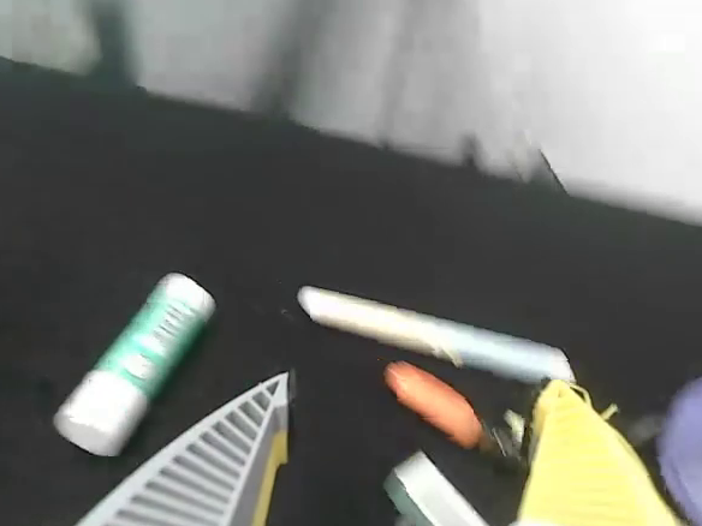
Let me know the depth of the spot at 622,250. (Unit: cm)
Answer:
Close to 41.5cm.
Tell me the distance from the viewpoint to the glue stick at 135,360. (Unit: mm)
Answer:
About 223mm.
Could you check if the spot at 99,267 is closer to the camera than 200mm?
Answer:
no
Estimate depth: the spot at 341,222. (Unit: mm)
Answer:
It's 347mm away.
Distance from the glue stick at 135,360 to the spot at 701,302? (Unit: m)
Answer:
That's roughly 0.376m.
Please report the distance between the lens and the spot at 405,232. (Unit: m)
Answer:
The spot at 405,232 sits about 0.355m away.
